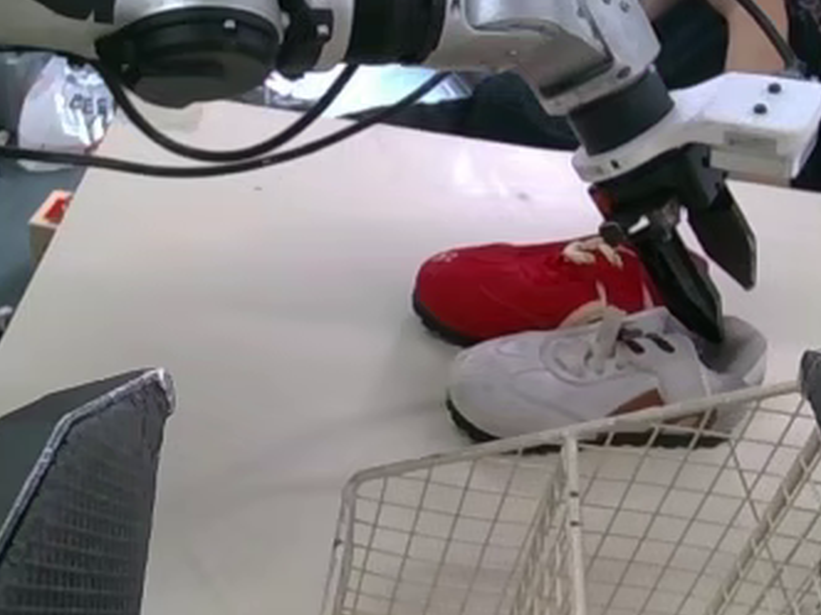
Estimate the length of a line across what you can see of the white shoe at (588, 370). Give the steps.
Physical span ~ 16.0 cm
Endpoints: (448, 399), (763, 336)
Apparent span = sqrt((763 - 448)**2 + (399 - 336)**2) = 321 px
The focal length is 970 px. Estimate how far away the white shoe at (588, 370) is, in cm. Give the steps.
Depth = focal length * physical span / apparent span = 970 * 16.0 / 321 = 48.3 cm
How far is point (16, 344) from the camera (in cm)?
47.8
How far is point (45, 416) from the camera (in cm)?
7.9
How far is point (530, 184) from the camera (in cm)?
67.9
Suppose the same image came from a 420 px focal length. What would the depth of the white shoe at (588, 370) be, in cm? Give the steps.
Depth = focal length * physical span / apparent span = 420 * 16.0 / 321 = 20.9 cm
